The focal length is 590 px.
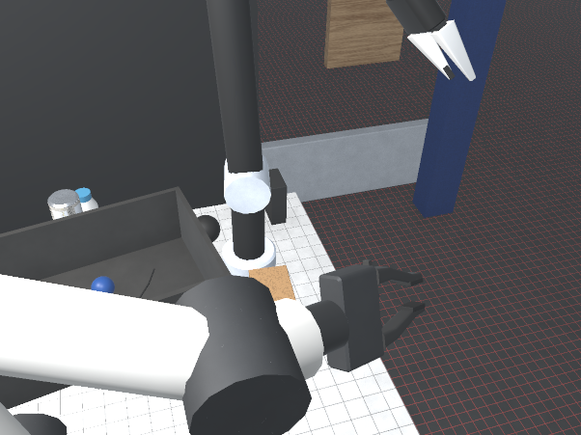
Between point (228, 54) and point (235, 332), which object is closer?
point (235, 332)

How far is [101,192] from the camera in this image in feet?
5.170

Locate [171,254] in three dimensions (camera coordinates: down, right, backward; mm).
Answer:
(70, -229, -1133)

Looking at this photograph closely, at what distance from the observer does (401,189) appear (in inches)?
101.54

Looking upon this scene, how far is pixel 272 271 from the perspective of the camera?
970 millimetres

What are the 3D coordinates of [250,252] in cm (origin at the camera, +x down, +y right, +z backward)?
(6.3, -7.2, -106.6)

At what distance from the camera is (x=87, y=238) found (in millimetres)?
1068

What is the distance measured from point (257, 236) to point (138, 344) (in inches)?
23.23

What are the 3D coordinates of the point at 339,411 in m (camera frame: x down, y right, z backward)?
(0.290, 0.073, -0.883)

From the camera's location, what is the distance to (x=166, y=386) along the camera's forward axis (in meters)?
0.476

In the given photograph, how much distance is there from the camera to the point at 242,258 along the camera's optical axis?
1079mm

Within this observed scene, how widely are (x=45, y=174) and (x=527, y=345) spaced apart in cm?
155.7

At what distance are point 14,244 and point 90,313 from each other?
62.4cm

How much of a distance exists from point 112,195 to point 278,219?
23.68 inches

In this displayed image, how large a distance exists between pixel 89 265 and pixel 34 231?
0.433 ft

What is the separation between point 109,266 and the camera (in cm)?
110.3

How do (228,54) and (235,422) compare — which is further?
(228,54)

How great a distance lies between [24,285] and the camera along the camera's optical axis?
1.550 feet

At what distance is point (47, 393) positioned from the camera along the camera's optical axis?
893 mm

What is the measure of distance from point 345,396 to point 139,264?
46.0cm
